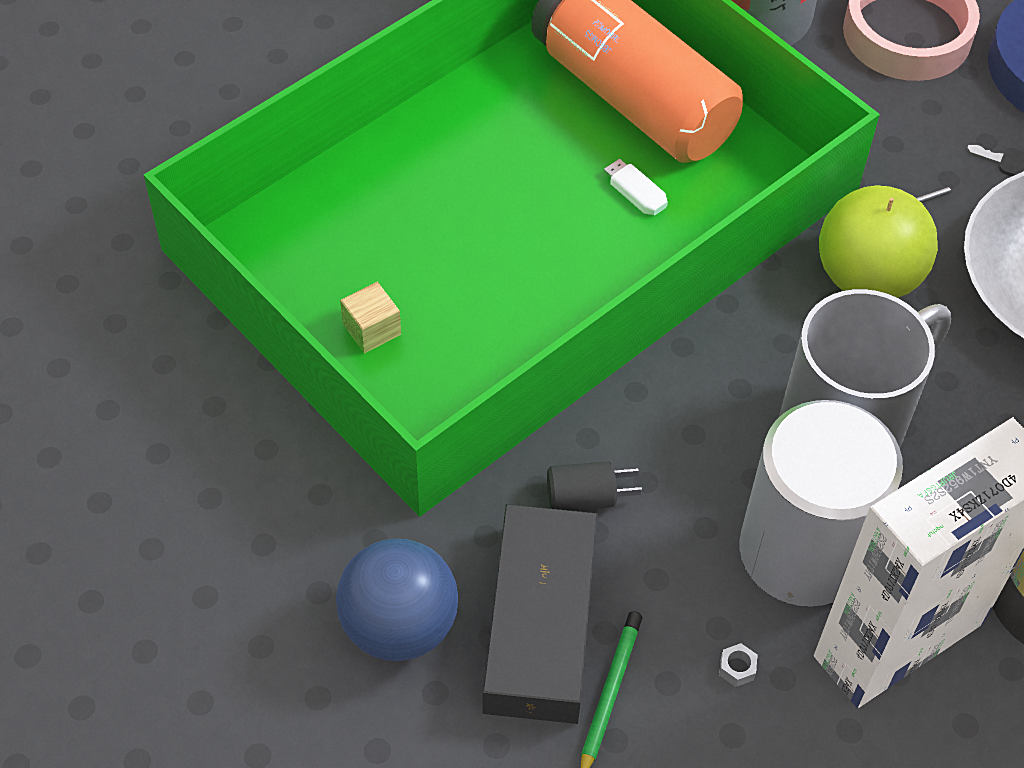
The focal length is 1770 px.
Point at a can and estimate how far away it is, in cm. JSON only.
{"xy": [815, 498], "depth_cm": 92.0}
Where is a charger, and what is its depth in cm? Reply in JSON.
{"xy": [587, 485], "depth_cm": 102.2}
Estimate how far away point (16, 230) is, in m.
1.147
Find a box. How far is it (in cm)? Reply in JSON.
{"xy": [927, 566], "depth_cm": 83.8}
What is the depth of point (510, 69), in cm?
122.8
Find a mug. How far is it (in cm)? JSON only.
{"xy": [867, 355], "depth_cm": 106.5}
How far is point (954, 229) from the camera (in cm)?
116.1
